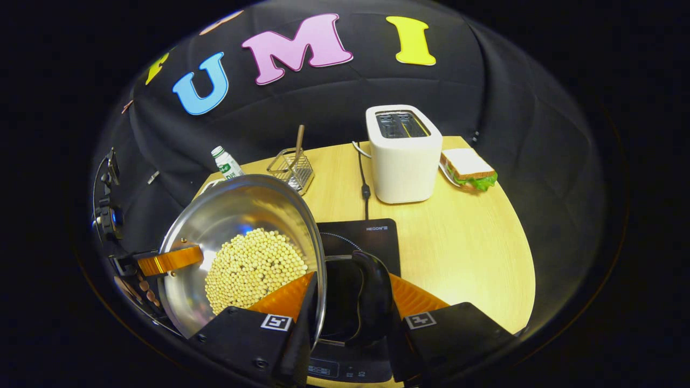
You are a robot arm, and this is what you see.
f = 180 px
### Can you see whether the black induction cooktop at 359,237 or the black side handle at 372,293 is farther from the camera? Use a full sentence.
Between the black induction cooktop at 359,237 and the black side handle at 372,293, the more distant from the lens is the black induction cooktop.

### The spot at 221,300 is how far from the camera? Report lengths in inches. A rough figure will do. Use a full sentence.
The range from the camera to the spot at 221,300 is 6 inches.

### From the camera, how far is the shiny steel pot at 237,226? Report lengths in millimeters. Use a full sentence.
The camera sees the shiny steel pot at 237,226 at a depth of 214 millimeters.

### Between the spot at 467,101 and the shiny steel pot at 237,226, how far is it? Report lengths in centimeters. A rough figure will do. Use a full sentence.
The segment joining the shiny steel pot at 237,226 and the spot at 467,101 has a length of 95 centimeters.

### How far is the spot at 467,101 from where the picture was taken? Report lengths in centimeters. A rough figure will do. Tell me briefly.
The depth of the spot at 467,101 is 51 centimeters.

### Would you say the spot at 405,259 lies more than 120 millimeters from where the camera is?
Yep

